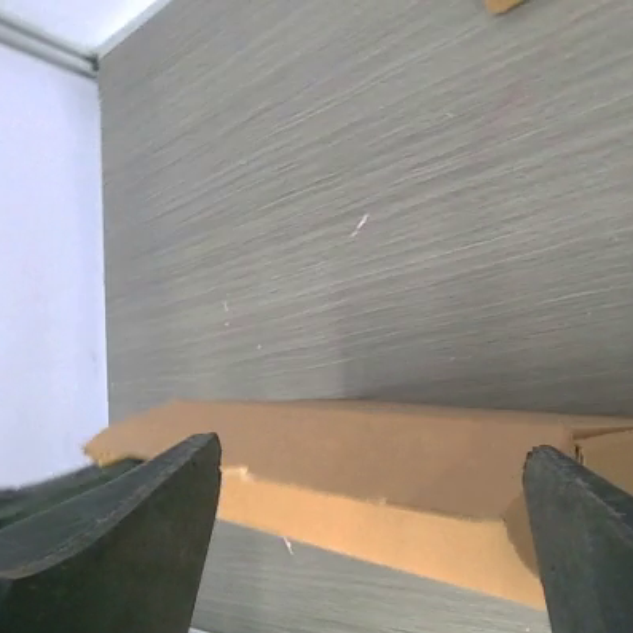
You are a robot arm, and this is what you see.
Straight-line range from the fingertips to the cardboard at 359,506: 94 mm.
